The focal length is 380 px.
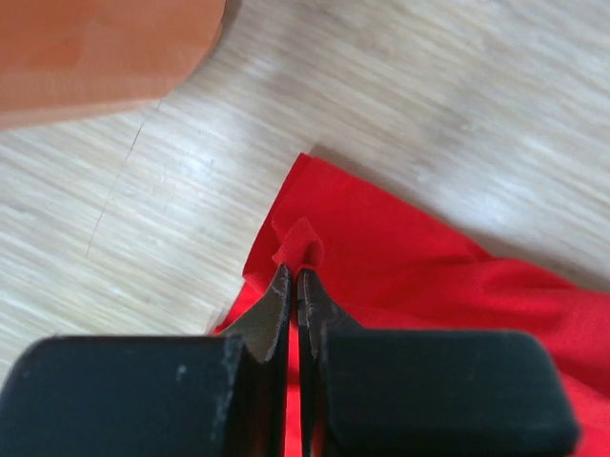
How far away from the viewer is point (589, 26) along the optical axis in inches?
6.57

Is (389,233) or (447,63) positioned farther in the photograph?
(389,233)

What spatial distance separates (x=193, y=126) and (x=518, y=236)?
191mm

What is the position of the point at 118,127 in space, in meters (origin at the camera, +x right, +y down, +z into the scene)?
(-0.108, -0.060, 0.215)

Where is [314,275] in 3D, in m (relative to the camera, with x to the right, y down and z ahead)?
(0.003, 0.016, 0.135)

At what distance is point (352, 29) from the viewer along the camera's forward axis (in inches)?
7.12

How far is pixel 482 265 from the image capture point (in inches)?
7.98

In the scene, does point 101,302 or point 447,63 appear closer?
point 447,63

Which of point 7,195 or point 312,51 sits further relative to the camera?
point 7,195

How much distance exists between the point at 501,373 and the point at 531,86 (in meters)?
0.191

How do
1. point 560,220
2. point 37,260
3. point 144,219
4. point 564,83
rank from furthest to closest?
point 37,260 → point 144,219 → point 560,220 → point 564,83

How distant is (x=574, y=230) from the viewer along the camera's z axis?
0.199m

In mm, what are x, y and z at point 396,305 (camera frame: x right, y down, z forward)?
(53, 44, 218)

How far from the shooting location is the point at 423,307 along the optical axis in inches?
8.49

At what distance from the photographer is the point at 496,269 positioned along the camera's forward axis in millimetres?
202

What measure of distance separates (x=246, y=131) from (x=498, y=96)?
13.0cm

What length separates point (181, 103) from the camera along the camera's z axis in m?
0.205

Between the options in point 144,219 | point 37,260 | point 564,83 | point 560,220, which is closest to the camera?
point 564,83

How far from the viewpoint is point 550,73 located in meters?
0.176

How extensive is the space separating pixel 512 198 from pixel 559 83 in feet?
0.192

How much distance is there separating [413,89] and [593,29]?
81mm

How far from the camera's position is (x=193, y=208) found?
8.92 inches

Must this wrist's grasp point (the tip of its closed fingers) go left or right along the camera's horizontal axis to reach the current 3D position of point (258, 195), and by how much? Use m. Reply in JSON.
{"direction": "left", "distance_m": 0.024}

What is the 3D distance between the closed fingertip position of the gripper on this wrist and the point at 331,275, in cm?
7.2

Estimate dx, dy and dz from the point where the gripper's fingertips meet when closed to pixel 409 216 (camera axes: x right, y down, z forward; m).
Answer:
(0.060, -0.026, 0.055)

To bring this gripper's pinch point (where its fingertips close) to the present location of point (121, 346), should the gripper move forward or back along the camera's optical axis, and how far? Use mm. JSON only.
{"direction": "back", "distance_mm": 116}

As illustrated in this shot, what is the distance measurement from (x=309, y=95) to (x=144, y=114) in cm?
9.4
